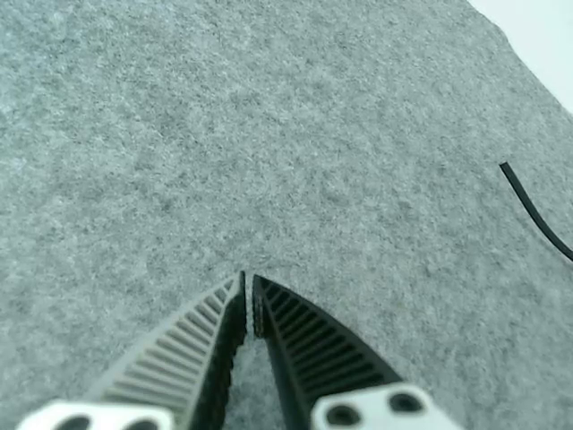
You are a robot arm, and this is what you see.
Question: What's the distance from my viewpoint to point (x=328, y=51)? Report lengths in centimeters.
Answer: It's roughly 18.5 cm from the lens.

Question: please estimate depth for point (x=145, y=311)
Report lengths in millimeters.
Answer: Roughly 133 mm from the viewpoint.

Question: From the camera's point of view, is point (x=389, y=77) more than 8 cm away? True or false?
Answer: true

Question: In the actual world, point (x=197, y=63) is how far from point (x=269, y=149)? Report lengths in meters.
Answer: Around 0.044 m, point to point.

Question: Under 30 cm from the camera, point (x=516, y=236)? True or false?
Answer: true

